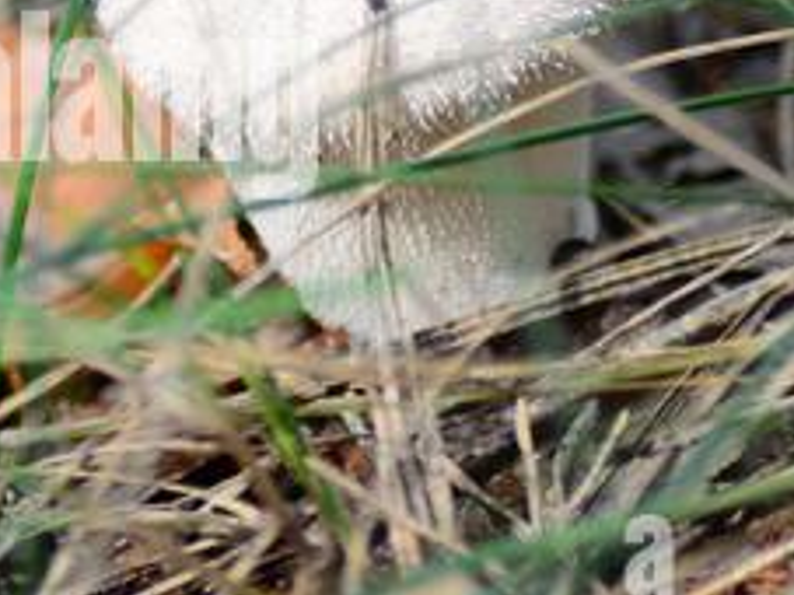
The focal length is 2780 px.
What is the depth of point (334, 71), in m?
0.227
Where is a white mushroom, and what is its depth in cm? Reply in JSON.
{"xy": [383, 12], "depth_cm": 22.5}
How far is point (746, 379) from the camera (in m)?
0.228
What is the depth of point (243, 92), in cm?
23.2
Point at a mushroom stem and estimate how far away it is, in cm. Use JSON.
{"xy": [424, 229], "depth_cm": 24.2}
